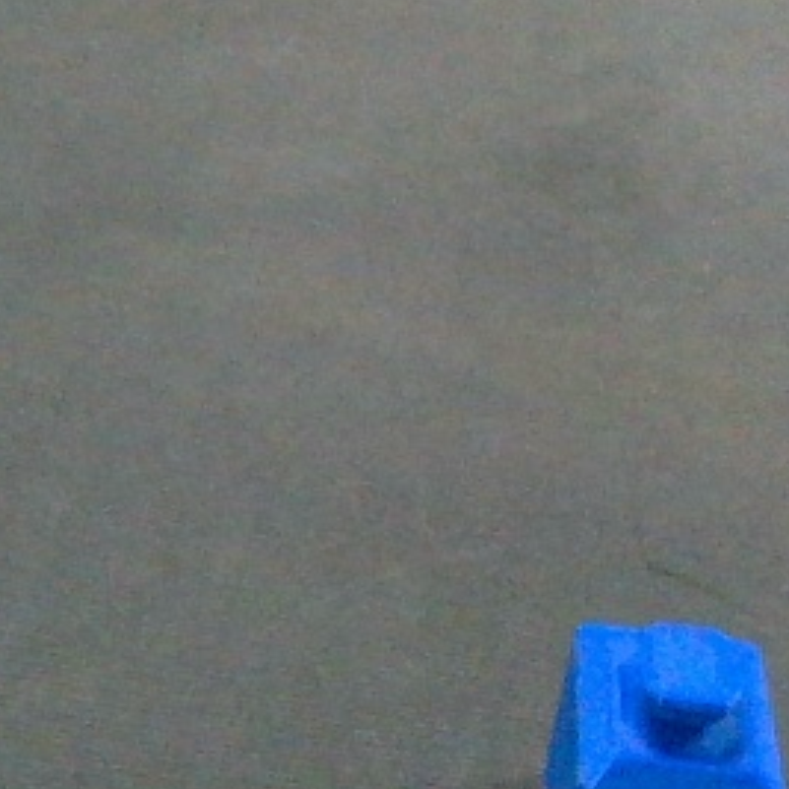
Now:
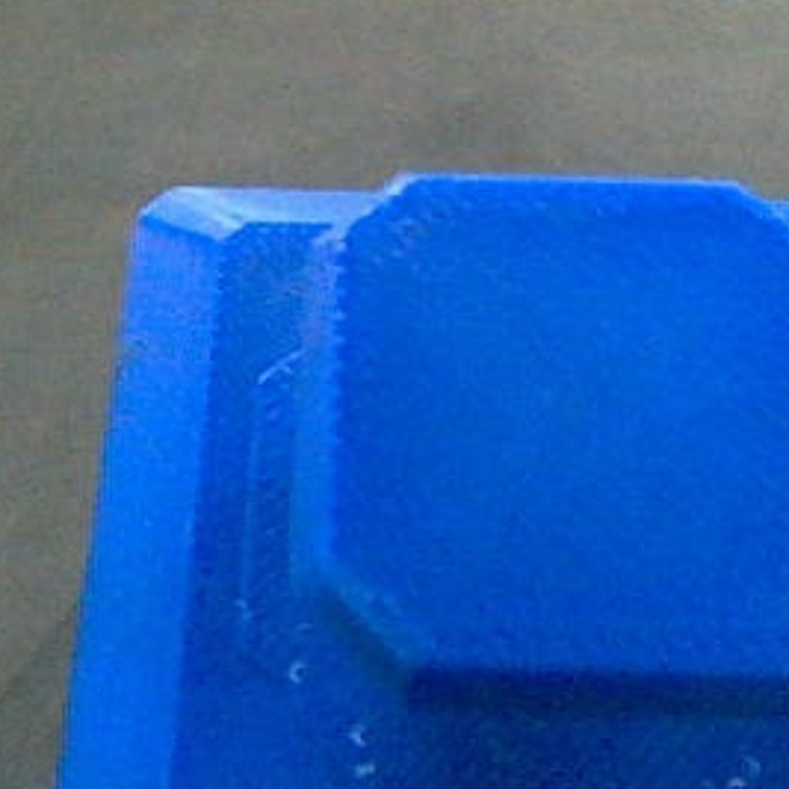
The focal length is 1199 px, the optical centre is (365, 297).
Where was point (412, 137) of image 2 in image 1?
[512, 166]
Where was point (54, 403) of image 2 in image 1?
[78, 482]
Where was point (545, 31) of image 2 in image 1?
[670, 42]
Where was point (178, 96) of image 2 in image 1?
[258, 101]
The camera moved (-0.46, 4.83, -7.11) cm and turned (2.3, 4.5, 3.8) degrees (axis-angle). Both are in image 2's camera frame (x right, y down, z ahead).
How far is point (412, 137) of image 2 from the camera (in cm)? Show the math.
In image 1: (512, 166)
Lens distortion: small
Corrected for the turn = (512, 166) rotated by (-2.3, -4.5, -3.8) degrees = (410, 209)
Disparity in y = 209 - 137 = 72 px
Pixels from centre = 209 - 297 = -88 px
Depth = (focal length * move down - pixels from centre * move ahead) / disparity = (1199 * 4.83 - (-88) * (-7.11)) / 72 = (5791.17 - 625.68) / 72 = 5165.49 / 72 = 71.7 cm
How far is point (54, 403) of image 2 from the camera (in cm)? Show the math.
In image 1: (78, 482)
Lens distortion: small
Corrected for the turn = (78, 482) rotated by (-2.3, -4.5, -3.8) degrees = (-11, 559)
Disparity in y = 559 - 403 = 156 px
Pixels from centre = 559 - 297 = 262 px
Depth = (focal length * move down - pixels from centre * move ahead) / disparity = (1199 * 4.83 - 262 * (-7.11)) / 156 = (5791.17 - (-1862.82)) / 156 = 7653.99 / 156 = 49.1 cm
